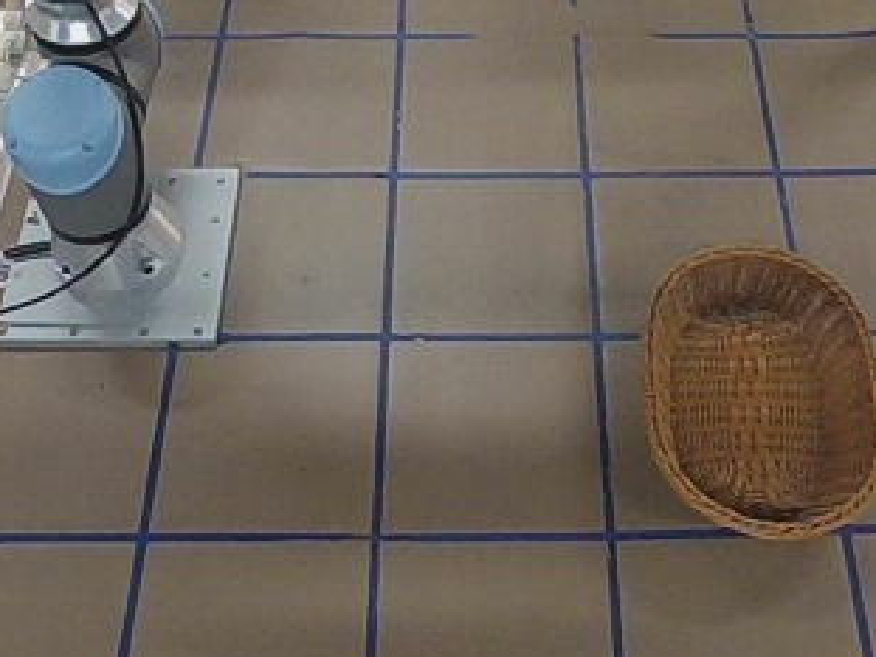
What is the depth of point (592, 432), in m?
1.119
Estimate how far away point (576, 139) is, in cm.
133.0
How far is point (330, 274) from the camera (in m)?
1.225
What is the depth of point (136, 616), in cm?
102.6
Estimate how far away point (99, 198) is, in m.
1.068
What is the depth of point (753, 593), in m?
1.030
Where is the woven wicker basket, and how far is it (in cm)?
(764, 365), 114.1 cm
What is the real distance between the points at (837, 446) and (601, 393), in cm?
25.5
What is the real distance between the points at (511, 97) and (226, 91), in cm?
37.8
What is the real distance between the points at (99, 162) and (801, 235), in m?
0.800
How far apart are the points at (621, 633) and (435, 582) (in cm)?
19.1
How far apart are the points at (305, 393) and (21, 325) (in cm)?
33.7
